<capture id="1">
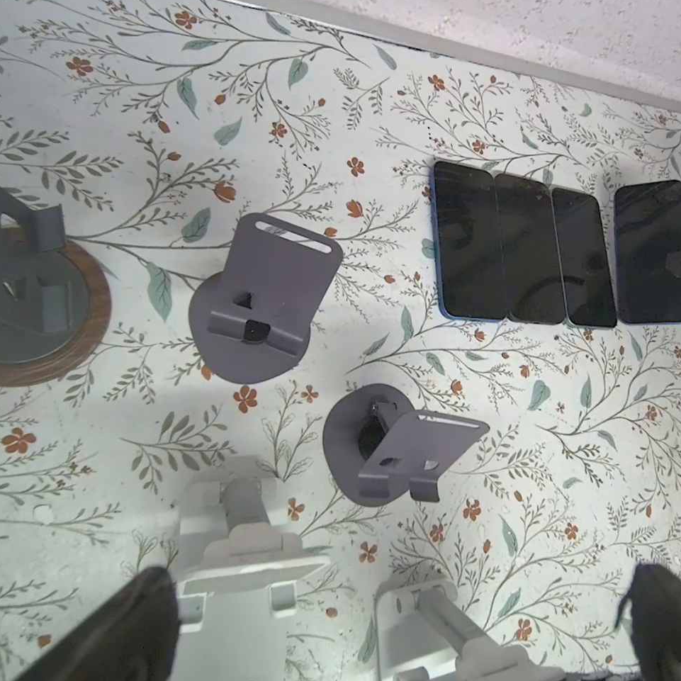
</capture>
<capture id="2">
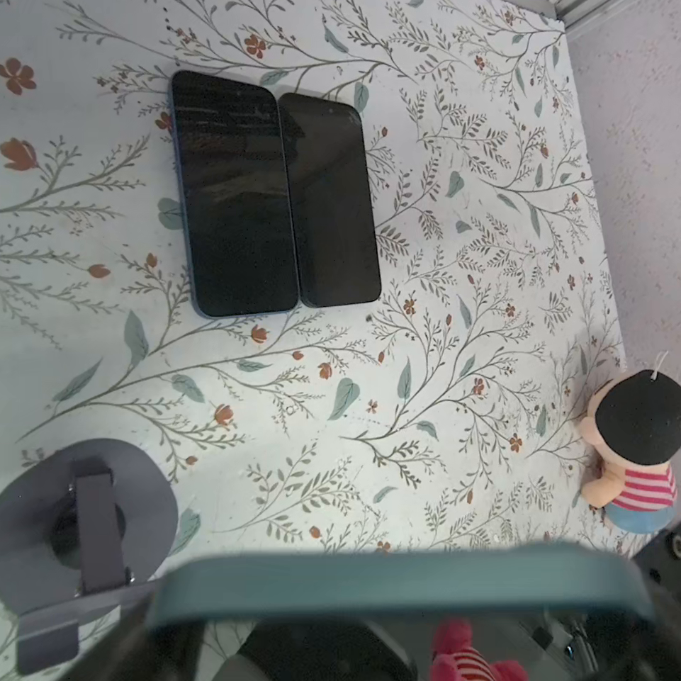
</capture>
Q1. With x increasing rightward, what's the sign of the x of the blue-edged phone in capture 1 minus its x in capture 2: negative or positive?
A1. positive

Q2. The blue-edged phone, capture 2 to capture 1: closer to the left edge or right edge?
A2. right edge

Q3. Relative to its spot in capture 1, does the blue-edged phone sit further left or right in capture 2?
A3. left

